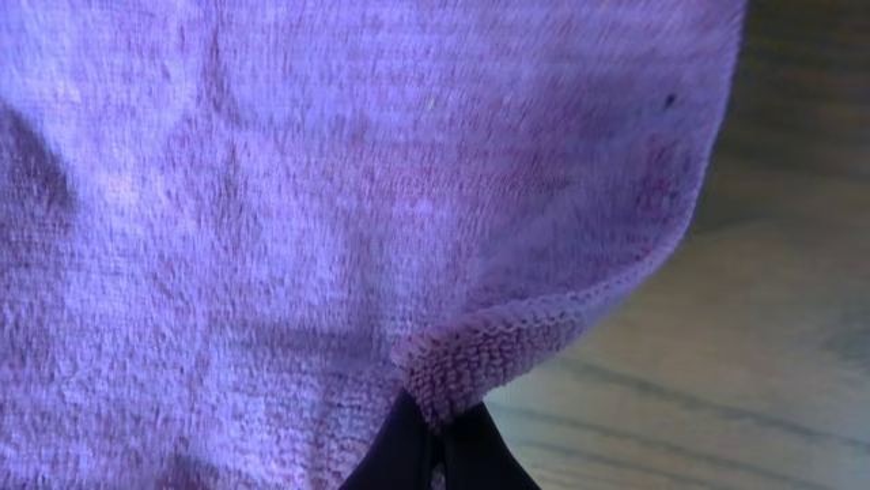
> Compute the lateral displacement of the cloth near (x=343, y=195) from the center of the fingertips. Report lengths in centimetres.
left by 2.9
> How far is it, along the gripper's heading, from the fingertips to the cloth near (x=343, y=195) (centimetres)?
6.6
> Which way, up or down in the wrist camera picture, should the jaws move so they point straight at the cloth near (x=343, y=195)?
up
